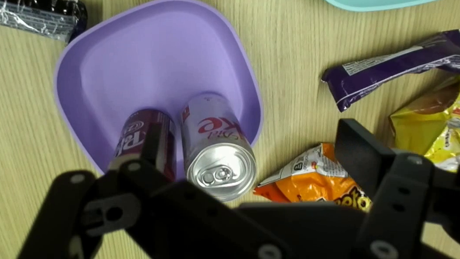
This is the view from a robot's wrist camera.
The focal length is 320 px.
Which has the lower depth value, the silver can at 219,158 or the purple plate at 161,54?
silver can
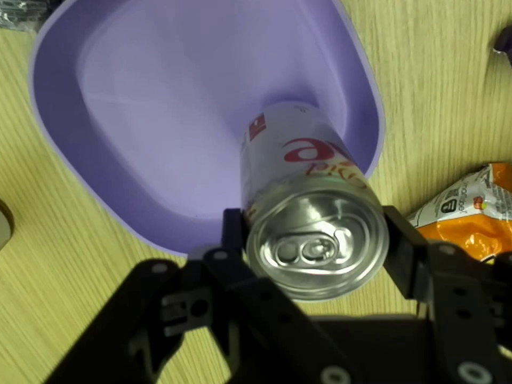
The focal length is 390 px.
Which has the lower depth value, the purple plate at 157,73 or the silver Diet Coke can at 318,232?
silver Diet Coke can
